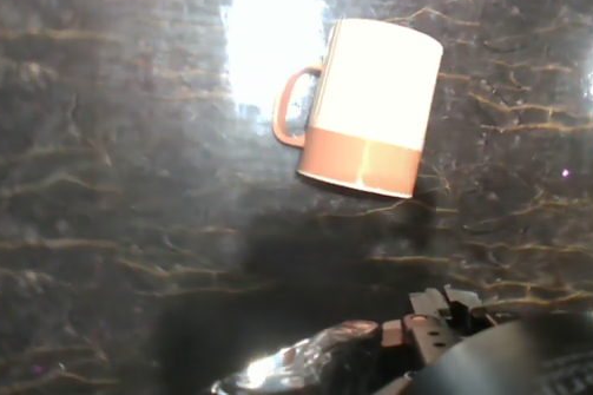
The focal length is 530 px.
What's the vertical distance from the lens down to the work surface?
41.0 cm.
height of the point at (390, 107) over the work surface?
7.4 cm.
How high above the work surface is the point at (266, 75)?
0.0 cm.
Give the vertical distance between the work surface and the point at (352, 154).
7.4 cm.
